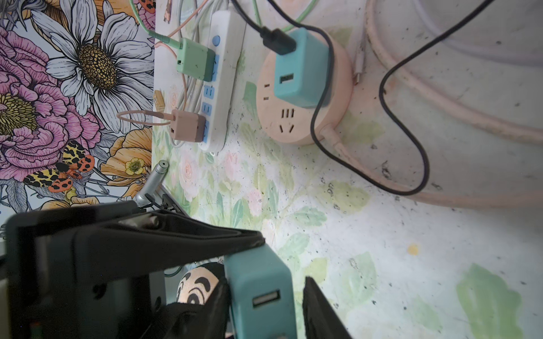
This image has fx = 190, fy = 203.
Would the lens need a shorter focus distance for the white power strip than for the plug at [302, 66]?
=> no
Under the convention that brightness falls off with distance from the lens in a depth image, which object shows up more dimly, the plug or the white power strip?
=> the white power strip
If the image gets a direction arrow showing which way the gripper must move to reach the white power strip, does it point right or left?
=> left
